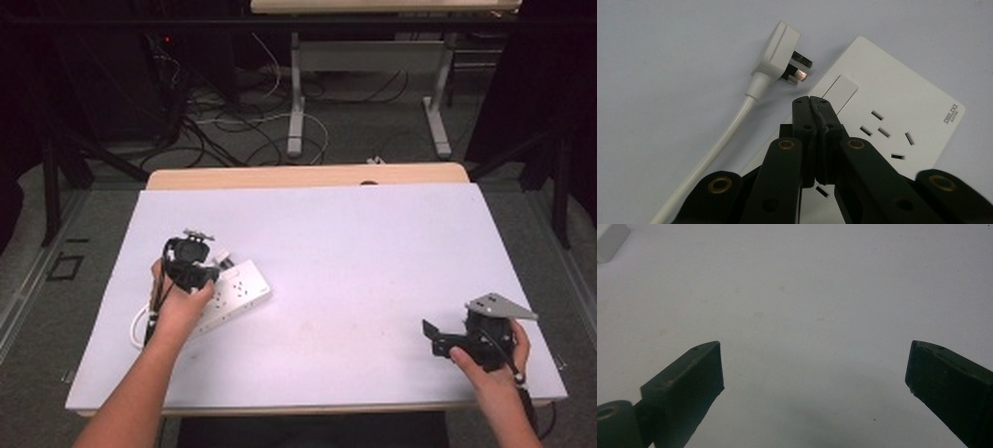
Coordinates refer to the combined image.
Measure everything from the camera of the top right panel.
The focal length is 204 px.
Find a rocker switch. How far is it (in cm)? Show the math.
Location: (842, 91)
Edge pixels: (830, 86), (847, 100)
Span in pixels = √((847 - 830)² + (100 - 86)²) = 22 px
Real span ≈ 1.4 cm
Distance = focal length · real span / span in pixels = 204 · 1.4 / 22 = 13.0 cm
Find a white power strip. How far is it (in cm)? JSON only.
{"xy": [896, 130], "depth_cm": 12.4}
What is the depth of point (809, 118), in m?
0.09
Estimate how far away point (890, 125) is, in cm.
12.5
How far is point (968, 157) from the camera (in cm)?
14.7
